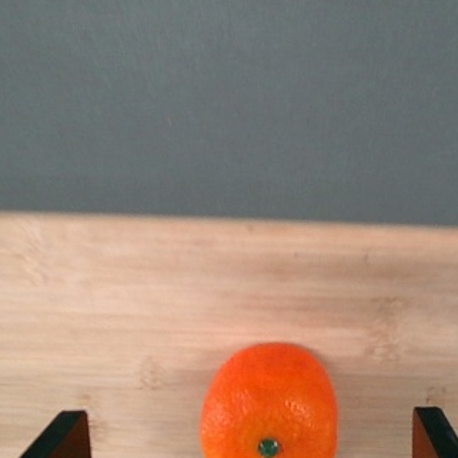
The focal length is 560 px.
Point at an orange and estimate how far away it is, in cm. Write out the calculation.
Location: (268, 418)
Endpoints: (200, 420), (338, 420)
Size in the image = 338 - 200 = 138 px
Physical size ≈ 6.5 cm
Depth = focal length * physical size / size in the image = 560 * 6.5 / 138 = 26.4 cm
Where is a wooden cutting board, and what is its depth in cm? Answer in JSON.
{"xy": [43, 301], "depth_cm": 28.8}
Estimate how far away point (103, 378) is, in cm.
29.7
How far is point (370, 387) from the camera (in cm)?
29.8
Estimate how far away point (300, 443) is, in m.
0.25
